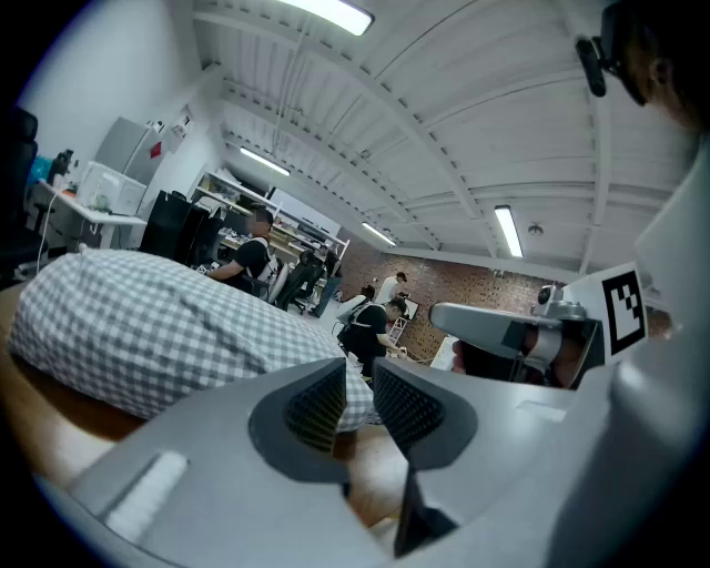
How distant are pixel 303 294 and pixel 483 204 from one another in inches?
133.60

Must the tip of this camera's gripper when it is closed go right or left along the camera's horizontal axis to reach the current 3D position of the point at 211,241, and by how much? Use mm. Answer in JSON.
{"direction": "left", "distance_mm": 1819}

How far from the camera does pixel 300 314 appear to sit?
287.7 centimetres

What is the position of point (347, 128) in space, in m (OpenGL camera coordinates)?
(-0.190, 2.192, -1.967)

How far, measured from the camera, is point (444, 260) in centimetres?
374.9

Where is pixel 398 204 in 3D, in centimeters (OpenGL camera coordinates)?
(77.7, 150.1, -323.3)

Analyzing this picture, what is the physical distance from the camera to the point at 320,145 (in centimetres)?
235.6

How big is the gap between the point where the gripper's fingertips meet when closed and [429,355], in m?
3.540

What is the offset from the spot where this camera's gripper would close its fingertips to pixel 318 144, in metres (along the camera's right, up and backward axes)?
(-0.710, 2.292, -2.232)

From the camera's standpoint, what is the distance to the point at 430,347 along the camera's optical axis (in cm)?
308.5

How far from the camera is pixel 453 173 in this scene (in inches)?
75.82

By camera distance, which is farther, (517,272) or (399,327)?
(399,327)

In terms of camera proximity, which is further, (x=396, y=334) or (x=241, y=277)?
(x=396, y=334)

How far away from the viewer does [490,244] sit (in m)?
2.740

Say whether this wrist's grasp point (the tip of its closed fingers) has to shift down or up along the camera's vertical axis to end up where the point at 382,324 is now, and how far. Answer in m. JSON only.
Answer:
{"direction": "down", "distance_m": 0.416}

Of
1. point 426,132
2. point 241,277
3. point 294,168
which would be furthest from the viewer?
point 294,168

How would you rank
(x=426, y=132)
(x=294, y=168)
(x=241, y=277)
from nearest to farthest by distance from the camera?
1. (x=241, y=277)
2. (x=426, y=132)
3. (x=294, y=168)

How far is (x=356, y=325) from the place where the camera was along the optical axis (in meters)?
1.666

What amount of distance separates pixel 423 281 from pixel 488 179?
8.563ft

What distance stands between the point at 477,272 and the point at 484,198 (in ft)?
5.183

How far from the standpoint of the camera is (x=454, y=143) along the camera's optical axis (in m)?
1.611

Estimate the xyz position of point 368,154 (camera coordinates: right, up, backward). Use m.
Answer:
(0.130, 1.989, -2.353)

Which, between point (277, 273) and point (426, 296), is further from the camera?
point (426, 296)

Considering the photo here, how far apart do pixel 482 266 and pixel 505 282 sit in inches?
23.48

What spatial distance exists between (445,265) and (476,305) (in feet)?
3.989

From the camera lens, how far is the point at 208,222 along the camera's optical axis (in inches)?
55.14

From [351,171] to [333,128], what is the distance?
0.805 meters
